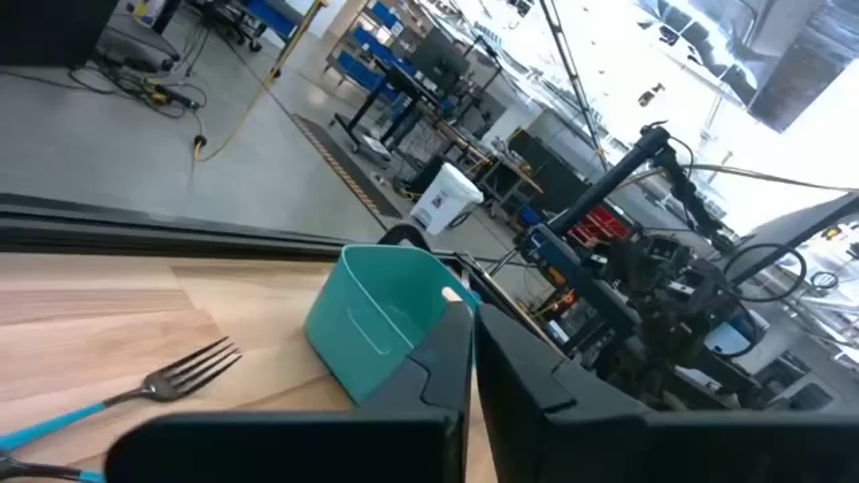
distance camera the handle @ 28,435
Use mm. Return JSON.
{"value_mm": 187}

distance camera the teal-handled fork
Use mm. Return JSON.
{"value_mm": 258}

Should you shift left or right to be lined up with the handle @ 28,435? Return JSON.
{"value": "left"}

